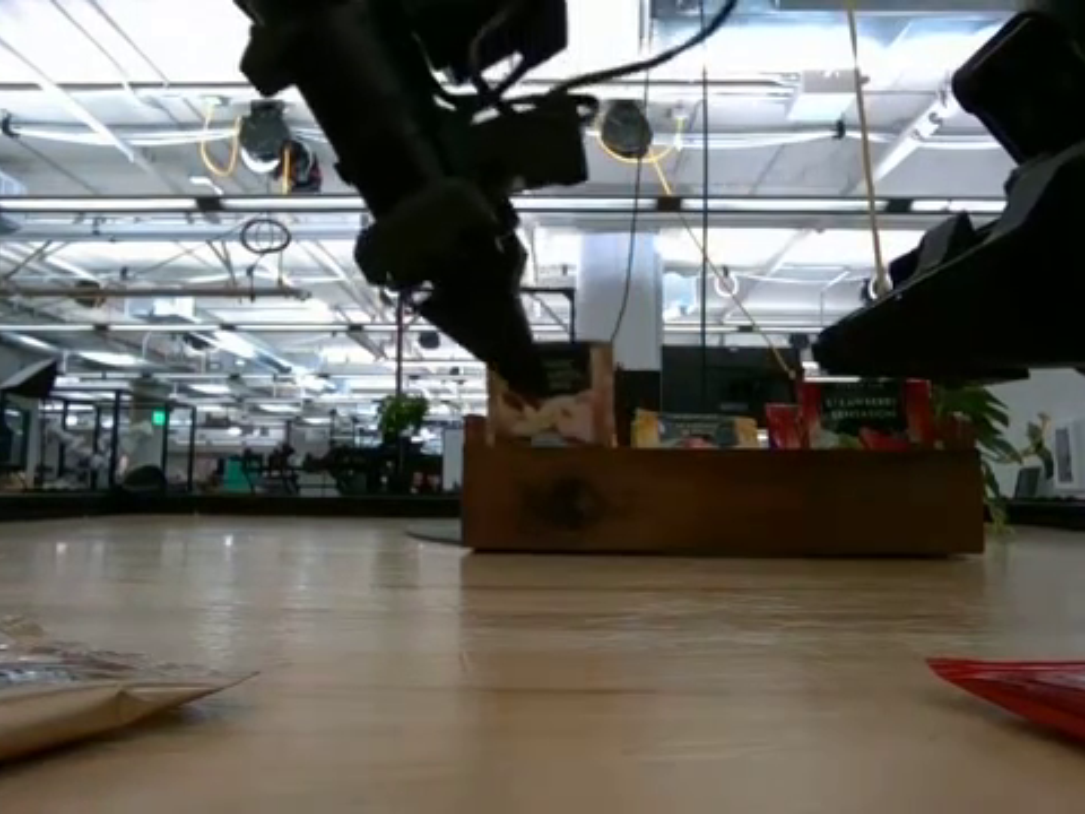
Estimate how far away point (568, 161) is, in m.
0.342
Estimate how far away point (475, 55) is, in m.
0.360
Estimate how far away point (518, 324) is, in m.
0.360
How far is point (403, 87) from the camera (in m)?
0.345
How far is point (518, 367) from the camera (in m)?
0.368
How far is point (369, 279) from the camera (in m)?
0.286
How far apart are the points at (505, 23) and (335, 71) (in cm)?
8.4
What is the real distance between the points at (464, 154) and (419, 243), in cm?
8.0
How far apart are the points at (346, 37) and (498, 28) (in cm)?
7.1
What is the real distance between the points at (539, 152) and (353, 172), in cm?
8.9
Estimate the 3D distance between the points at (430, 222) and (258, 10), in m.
0.191
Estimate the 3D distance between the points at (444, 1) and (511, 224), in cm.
12.0
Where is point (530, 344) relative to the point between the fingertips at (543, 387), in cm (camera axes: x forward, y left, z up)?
-1.3, 0.7, 2.1
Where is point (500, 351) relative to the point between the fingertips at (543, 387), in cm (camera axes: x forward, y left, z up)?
-1.3, 2.1, 1.8
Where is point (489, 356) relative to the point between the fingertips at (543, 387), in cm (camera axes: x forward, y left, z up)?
-1.3, 2.7, 1.5
